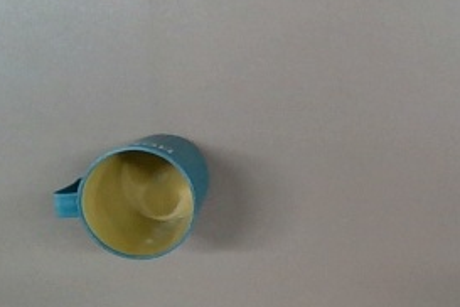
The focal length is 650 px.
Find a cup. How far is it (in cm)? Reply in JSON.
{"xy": [139, 198], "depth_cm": 55.0}
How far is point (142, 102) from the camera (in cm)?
54.2
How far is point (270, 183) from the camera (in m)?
0.551
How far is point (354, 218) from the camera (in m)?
0.554
